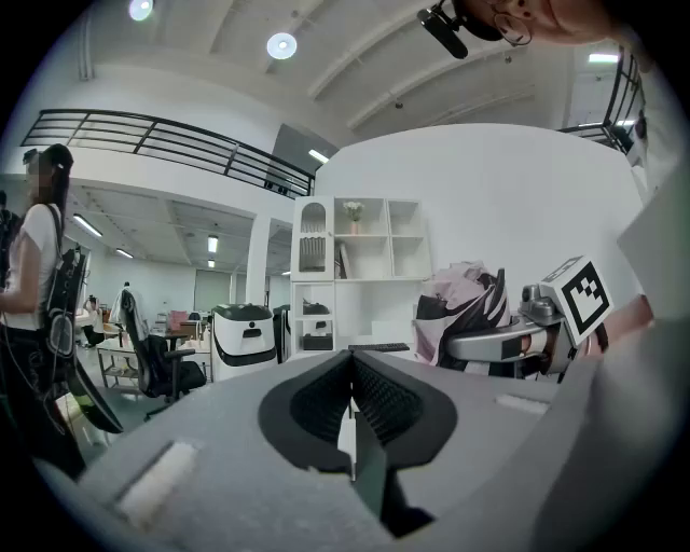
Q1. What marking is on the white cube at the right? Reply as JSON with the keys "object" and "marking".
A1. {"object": "white cube", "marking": "black and white square fiducial-style pattern"}

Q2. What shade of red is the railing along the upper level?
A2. It isn't red; the railing is black.

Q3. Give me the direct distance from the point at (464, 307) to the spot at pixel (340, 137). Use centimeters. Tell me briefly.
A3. Somewhere around 514 centimeters.

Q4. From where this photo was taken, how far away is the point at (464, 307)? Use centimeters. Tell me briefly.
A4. Approximately 16 centimeters.

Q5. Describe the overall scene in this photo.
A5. A wide, fisheye view shows a bright, white-walled indoor workspace with an upper level and overhead lights. A gripper fills the foreground, with a white shelving unit and a pink, black and white bag beyond it. A person wearing equipment stands on the left, and part of another person's face shows at the top right.

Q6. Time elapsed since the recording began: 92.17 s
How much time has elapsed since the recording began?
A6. 92.17 s have elapsed since the recording began.

